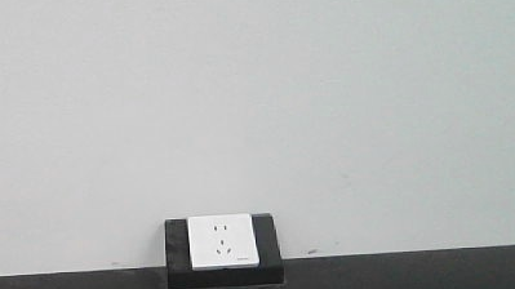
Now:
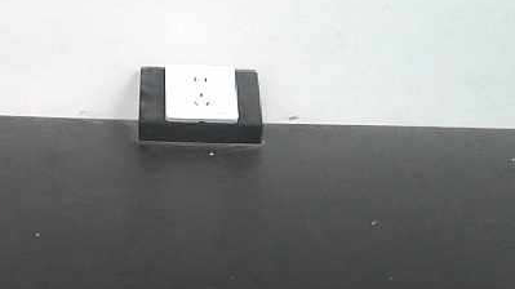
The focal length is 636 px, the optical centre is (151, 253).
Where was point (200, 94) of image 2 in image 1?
[221, 242]
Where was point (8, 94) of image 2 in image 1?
[45, 254]
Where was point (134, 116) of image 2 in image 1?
[163, 265]
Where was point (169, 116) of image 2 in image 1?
[194, 265]
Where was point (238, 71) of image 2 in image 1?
[254, 217]
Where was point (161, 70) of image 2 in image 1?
[184, 222]
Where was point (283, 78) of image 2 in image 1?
[297, 217]
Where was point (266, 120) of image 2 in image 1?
[286, 257]
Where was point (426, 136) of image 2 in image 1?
[442, 260]
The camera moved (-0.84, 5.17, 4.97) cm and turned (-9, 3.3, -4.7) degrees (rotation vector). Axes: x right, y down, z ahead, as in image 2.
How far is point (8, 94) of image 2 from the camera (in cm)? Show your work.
Match in image 1: (45, 254)
Lens distortion: small
Without the rotation = (45, 254) rotated by (9, -3.3, 4.7) degrees = (10, 142)
Disparity in y = 142 - 94 = 48 px
Pixels from centre = 142 - 253 = -111 px
Depth = (focal length * move down - pixels from centre * move ahead) / disparity = (636 * 5.17 - (-111) * 4.97) / 48 = (3288.12 - (-551.67)) / 48 = 3839.79 / 48 = 80.0 cm
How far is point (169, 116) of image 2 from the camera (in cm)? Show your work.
Match in image 1: (194, 265)
Lens distortion: small
Without the rotation = (194, 265) rotated by (9, -3.3, 4.7) degrees = (160, 167)
Disparity in y = 167 - 116 = 51 px
Pixels from centre = 167 - 253 = -86 px
Depth = (focal length * move down - pixels from centre * move ahead) / disparity = (636 * 5.17 - (-86) * 4.97) / 51 = (3288.12 - (-427.42)) / 51 = 3715.54 / 51 = 72.9 cm
